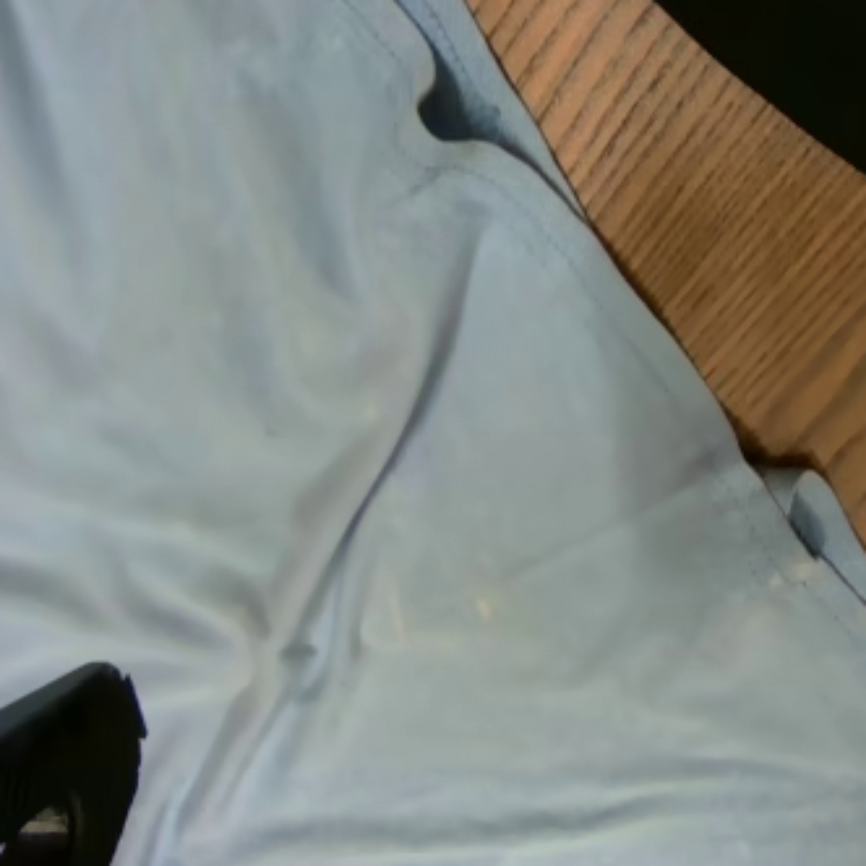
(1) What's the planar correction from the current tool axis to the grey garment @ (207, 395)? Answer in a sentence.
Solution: The in-plane displacement from the gripper axis to the grey garment @ (207, 395) amounts to 0.100 meters to the left and 0.034 meters down.
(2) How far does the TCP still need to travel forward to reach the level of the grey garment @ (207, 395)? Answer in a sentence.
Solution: Measured along the approach axis, the fingertips are short of the grey garment @ (207, 395) by 0.162 meters.
